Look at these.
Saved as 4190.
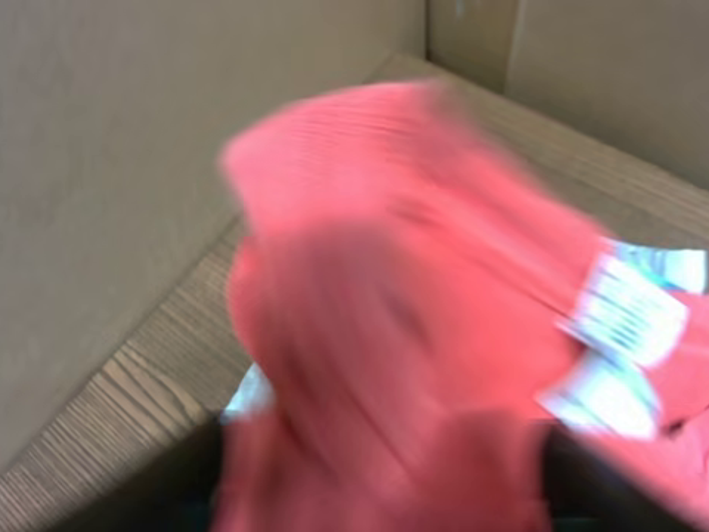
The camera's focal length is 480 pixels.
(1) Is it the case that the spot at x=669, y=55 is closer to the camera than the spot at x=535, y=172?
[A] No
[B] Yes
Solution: B
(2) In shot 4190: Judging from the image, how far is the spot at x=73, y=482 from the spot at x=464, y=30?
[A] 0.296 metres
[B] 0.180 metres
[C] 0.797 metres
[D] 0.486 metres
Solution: D
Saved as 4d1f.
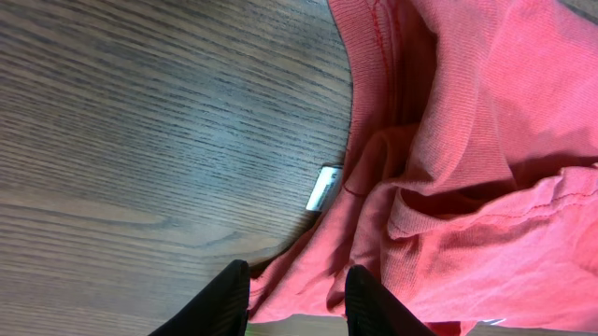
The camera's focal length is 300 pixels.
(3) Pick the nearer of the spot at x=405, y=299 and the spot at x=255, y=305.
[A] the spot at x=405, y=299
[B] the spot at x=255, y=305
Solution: A
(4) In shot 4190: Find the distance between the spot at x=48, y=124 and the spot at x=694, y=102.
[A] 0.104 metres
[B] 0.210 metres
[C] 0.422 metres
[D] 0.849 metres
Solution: C
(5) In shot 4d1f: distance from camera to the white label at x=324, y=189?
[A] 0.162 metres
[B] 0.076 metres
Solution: A
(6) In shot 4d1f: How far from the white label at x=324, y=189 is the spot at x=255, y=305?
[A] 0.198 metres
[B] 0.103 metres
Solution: B
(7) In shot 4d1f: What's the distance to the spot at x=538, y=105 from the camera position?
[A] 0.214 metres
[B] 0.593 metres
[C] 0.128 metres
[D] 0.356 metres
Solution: C
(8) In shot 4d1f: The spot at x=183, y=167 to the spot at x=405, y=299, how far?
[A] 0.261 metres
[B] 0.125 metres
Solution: B
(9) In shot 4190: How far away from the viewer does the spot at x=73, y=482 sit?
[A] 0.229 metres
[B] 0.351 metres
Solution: B
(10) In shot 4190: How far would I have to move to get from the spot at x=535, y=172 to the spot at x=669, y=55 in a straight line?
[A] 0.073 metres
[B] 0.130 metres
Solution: B
